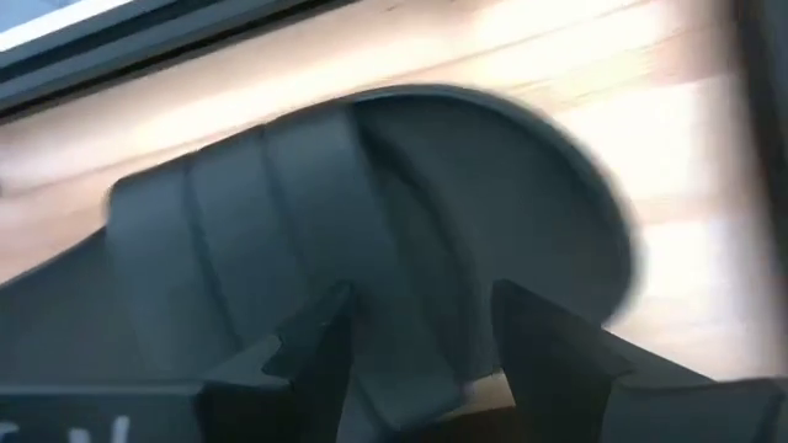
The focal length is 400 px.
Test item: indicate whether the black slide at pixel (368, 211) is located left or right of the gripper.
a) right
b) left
b
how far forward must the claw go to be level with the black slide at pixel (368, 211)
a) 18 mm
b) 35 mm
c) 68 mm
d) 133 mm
a
